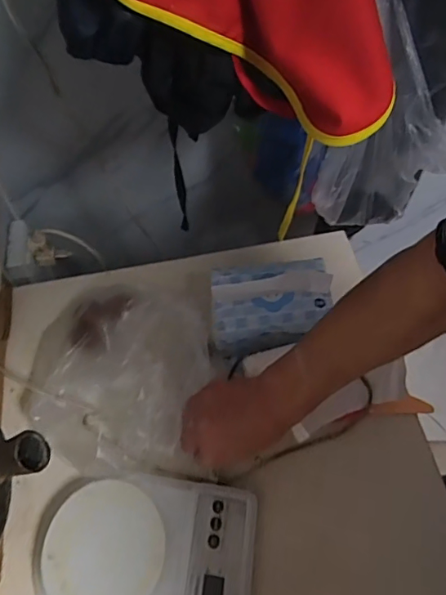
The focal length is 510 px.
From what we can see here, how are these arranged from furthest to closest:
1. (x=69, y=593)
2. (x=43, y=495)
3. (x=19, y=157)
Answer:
(x=19, y=157) > (x=43, y=495) > (x=69, y=593)

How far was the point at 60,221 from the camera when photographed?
2.783ft

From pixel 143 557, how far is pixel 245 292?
27.9 cm

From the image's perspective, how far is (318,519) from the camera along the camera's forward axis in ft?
1.85

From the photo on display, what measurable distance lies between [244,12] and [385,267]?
0.783 ft

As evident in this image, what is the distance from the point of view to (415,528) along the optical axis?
22.05 inches

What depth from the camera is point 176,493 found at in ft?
1.85

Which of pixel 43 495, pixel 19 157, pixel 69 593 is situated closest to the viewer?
pixel 69 593

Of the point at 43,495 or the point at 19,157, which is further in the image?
the point at 19,157

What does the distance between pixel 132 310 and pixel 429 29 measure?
0.48 meters

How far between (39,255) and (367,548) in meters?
0.60

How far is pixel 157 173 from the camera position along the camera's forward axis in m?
0.79

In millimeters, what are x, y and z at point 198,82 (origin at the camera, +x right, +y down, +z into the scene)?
(-20, -179, 393)

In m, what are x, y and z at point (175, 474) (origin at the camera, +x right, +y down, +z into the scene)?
(-0.052, 0.181, 0.581)

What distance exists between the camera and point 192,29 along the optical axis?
356mm

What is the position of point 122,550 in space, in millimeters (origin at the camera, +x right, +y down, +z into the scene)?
(-98, 236, 538)

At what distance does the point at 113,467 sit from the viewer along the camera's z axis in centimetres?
55.9

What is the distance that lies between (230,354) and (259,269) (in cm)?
10.9

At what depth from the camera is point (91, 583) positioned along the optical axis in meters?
0.53

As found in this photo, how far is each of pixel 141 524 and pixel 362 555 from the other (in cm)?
22.0

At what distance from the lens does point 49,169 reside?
74.1 centimetres

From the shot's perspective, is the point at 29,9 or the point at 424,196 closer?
the point at 29,9

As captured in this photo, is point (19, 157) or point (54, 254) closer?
point (19, 157)
